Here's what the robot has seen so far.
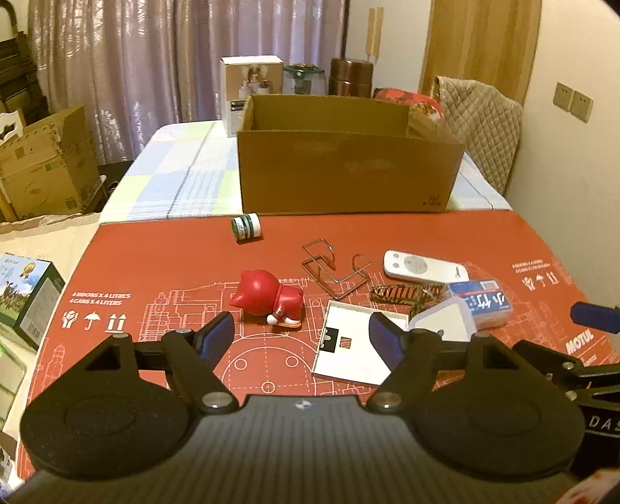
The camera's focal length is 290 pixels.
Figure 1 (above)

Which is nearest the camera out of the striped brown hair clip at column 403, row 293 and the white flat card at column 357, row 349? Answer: white flat card
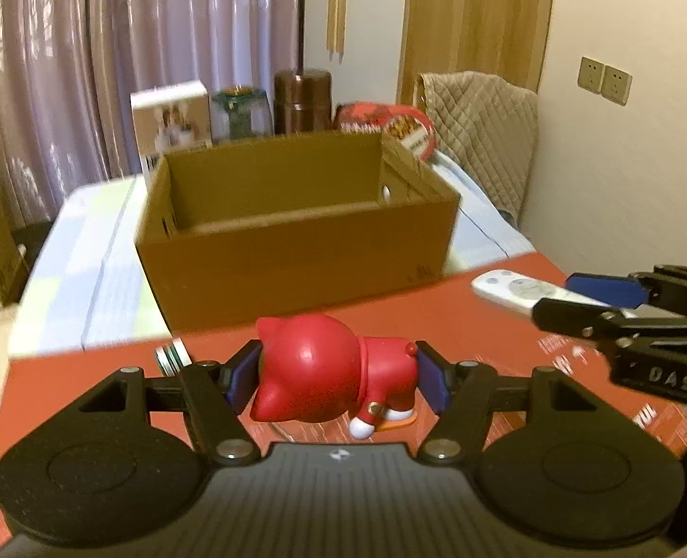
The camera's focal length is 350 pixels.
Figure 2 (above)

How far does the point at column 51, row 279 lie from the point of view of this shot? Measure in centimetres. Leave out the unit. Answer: 39.2
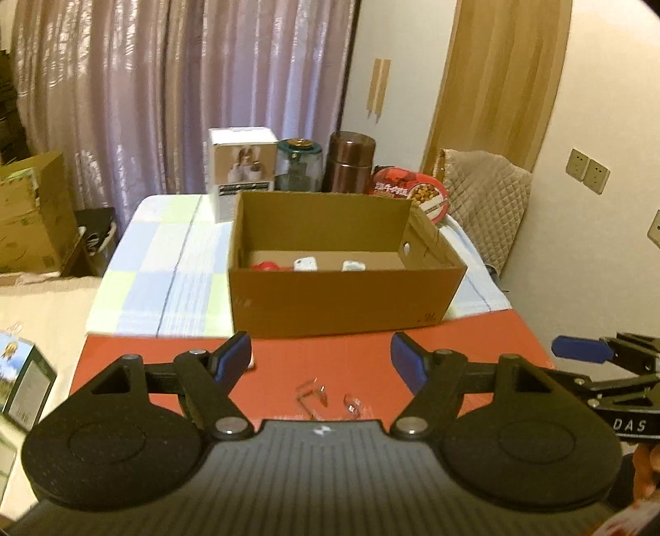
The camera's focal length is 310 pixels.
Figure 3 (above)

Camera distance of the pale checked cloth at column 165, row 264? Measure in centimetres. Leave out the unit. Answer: 51.5
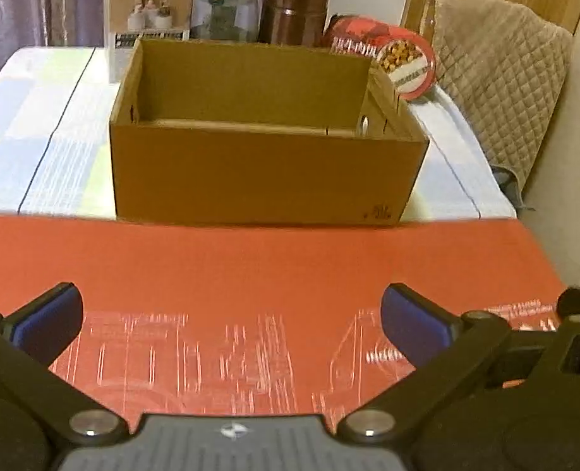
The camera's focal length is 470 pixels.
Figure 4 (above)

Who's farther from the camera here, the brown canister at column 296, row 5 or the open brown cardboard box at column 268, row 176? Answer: brown canister
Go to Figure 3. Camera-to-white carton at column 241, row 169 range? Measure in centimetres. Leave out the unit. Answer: 58.8
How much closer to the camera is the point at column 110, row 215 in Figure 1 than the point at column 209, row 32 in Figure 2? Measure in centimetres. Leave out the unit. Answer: 67.0
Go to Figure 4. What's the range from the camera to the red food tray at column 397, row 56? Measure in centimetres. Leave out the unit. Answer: 76.6
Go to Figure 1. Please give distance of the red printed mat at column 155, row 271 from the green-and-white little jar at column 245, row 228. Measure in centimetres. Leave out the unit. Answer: 12.7
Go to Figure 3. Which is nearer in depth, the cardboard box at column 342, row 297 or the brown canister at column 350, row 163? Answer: cardboard box
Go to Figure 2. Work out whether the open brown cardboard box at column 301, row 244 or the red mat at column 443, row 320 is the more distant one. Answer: red mat
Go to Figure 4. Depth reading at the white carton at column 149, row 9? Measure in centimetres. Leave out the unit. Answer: 62.4
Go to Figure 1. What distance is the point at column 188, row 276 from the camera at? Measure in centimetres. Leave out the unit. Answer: 32.3
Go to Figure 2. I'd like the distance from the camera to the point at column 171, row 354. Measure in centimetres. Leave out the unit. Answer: 30.8
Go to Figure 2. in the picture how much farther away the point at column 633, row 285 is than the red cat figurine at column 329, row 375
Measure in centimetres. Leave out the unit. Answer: 3.4
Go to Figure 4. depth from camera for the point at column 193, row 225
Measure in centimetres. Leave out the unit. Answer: 51.7
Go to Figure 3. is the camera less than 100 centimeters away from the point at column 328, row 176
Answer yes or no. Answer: Yes.
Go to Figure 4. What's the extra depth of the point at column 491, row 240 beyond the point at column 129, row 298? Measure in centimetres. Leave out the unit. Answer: 15.6
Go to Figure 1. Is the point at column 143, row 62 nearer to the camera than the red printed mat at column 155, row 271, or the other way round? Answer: red printed mat at column 155, row 271
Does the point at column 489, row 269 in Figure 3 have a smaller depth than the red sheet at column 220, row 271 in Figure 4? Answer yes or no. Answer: No.
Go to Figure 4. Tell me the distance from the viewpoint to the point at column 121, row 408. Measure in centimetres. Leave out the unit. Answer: 35.0
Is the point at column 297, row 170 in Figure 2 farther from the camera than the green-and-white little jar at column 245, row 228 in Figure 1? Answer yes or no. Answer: Yes.
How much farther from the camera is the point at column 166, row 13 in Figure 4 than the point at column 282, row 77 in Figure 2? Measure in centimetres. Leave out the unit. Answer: 9.5
